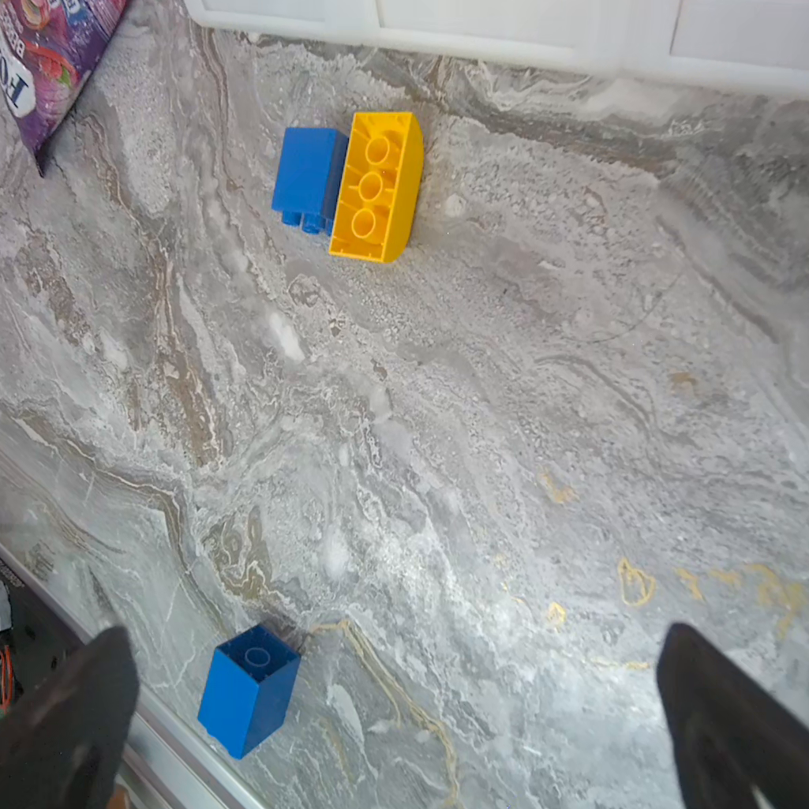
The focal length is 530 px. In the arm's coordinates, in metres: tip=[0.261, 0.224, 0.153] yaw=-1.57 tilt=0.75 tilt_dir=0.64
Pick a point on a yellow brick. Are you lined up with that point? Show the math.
Yellow brick: at (384, 155)
Going straight down, the gripper lands at: (560, 525)
Error right in the image: about -0.073 m
Error up in the image: about 0.158 m
Image right, in the arm's axes = (cos(yaw), sin(yaw)) = (cos(-1.57), sin(-1.57)) = (0.001, -1.000)
Image up, in the arm's axes = (-sin(yaw), cos(yaw)) = (1.000, 0.001)
Move = error right * image right + error up * image up = -0.073 * (0.001, -1.000) + 0.158 * (1.000, 0.001) = (0.158, 0.073) m
New position = tip + move = (0.261, 0.224) + (0.158, 0.073) = (0.419, 0.297) m
Distance to move = sqrt(0.158^2 + 0.073^2) = 0.174 m
Lined up (within 0.02 m)? 0.174 >= 0.02, so no
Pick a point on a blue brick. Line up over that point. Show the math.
Blue brick: at (253, 668)
Going straight down, the gripper lands at: (560, 525)
Error right in the image: about -0.147 m
Error up in the image: about -0.076 m
Image right, in the arm's axes = (cos(yaw), sin(yaw)) = (cos(-1.57), sin(-1.57)) = (0.001, -1.000)
Image up, in the arm's axes = (-sin(yaw), cos(yaw)) = (1.000, 0.001)
Move = error right * image right + error up * image up = -0.147 * (0.001, -1.000) + (-0.076) * (1.000, 0.001) = (-0.076, 0.147) m
New position = tip + move = (0.261, 0.224) + (-0.076, 0.147) = (0.185, 0.371) m
Distance to move = sqrt((-0.076)^2 + 0.147^2) = 0.165 m
Lined up to begin with (within 0.02 m)? 0.165 >= 0.02, so no
